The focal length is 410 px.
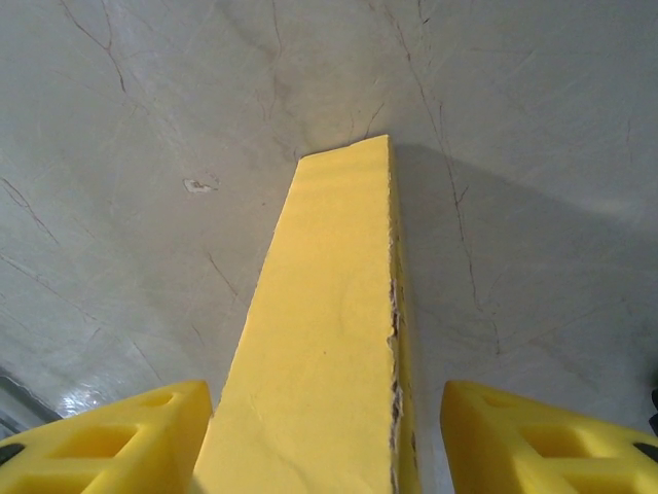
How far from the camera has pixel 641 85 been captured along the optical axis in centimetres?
11.2

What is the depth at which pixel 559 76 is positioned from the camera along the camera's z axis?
11.2 centimetres

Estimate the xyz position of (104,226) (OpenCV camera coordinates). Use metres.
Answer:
(-0.087, -0.009, 0.159)

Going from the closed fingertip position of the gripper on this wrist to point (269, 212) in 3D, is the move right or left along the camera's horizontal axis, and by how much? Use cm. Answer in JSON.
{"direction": "left", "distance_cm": 2.0}

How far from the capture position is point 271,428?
6.5 cm

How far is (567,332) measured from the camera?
0.18 metres

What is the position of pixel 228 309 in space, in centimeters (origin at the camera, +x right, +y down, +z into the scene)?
(-4.4, 2.8, 18.8)

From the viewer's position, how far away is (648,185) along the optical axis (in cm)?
13.3

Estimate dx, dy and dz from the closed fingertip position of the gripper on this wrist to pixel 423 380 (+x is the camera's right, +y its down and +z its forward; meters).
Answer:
(0.053, 0.036, 0.125)

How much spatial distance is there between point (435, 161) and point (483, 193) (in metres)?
0.02

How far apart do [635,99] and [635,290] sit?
0.09 m

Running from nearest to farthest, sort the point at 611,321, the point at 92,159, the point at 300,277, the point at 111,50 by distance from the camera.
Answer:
the point at 300,277 → the point at 111,50 → the point at 92,159 → the point at 611,321

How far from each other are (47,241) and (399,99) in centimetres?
15.0

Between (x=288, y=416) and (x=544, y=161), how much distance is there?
0.376 ft

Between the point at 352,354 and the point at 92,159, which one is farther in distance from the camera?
the point at 92,159

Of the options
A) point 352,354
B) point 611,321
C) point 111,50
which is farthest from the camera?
point 611,321

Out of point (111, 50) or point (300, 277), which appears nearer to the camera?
point (300, 277)

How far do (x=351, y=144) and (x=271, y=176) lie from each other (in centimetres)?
3.0

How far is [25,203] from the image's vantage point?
153 mm

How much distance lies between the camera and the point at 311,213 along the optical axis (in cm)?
10.8

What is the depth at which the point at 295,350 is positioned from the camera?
7.5 cm

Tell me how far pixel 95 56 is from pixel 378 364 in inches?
4.60

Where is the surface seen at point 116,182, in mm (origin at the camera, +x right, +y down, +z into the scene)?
(-74, -24, 145)

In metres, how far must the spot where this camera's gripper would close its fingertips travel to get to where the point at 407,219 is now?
0.08

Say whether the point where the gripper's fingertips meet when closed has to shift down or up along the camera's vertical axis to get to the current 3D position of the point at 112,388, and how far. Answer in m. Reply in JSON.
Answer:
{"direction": "down", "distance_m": 0.050}

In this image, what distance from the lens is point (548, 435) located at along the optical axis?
71 mm

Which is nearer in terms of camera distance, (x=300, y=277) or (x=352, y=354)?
(x=352, y=354)
